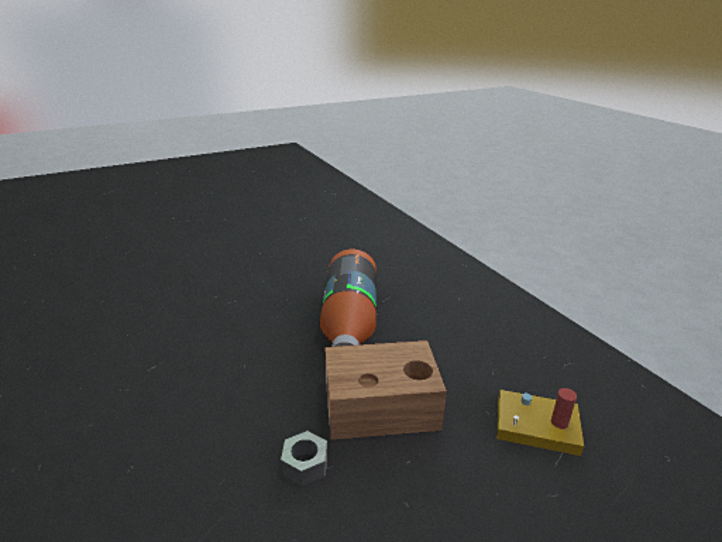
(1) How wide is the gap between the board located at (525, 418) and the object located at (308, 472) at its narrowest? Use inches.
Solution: 7
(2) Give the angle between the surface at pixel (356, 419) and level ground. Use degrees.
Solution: 90
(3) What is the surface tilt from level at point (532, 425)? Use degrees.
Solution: 0
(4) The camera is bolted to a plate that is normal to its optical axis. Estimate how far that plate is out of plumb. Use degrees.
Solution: 30
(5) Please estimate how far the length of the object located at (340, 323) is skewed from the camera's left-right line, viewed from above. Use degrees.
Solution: 88
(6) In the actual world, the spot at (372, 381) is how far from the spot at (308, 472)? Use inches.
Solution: 4
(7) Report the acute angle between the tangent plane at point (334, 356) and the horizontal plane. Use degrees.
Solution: 0
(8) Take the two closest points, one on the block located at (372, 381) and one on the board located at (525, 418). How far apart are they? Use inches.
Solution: 2
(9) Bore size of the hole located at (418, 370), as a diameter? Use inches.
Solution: 1
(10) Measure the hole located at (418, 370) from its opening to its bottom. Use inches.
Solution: 1
